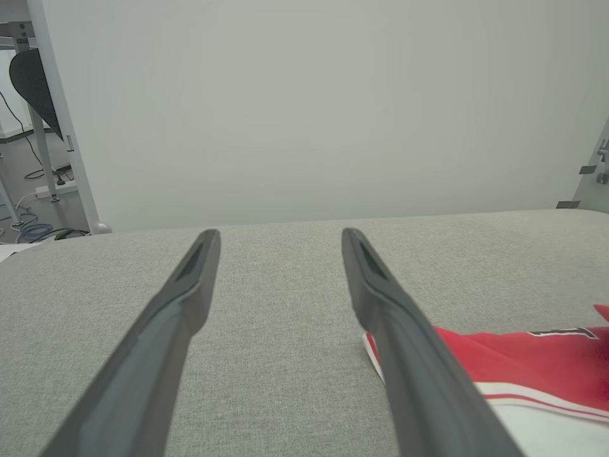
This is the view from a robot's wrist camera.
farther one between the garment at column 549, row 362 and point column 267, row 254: point column 267, row 254
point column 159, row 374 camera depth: 6.0 cm
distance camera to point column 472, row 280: 38.1 cm
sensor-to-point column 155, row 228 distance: 74.0 cm
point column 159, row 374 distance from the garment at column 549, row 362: 32.7 cm
